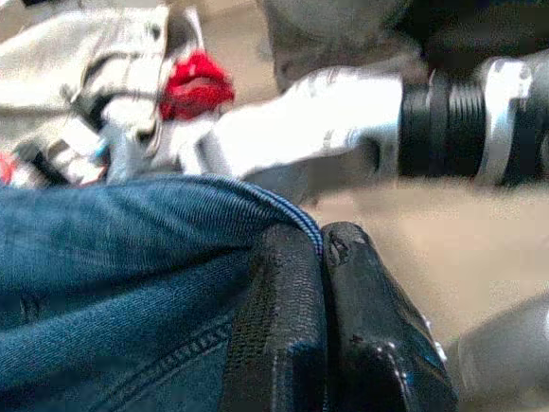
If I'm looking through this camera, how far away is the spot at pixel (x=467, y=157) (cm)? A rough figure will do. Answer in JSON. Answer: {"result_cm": 20}
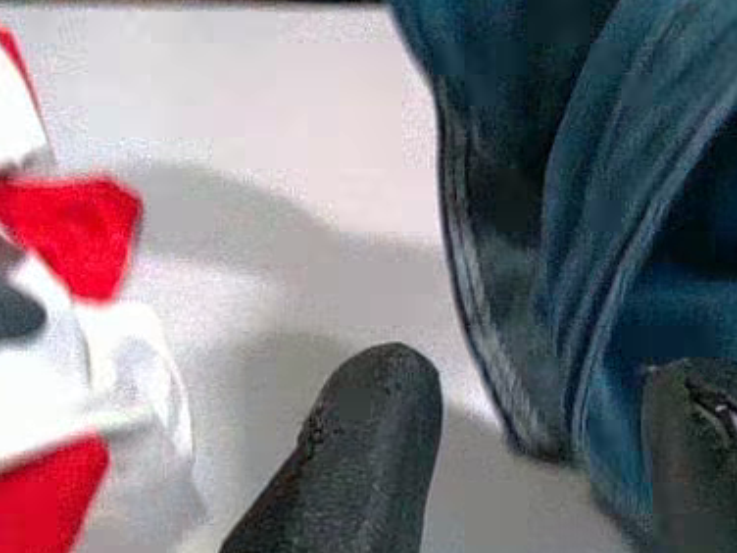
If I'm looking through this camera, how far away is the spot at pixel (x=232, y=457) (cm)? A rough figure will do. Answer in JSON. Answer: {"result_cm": 25}
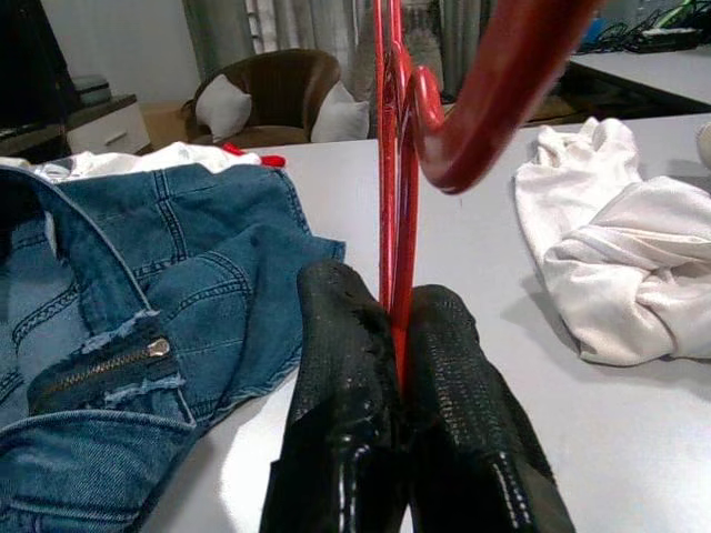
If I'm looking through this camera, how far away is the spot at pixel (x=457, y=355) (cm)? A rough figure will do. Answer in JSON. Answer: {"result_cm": 7}
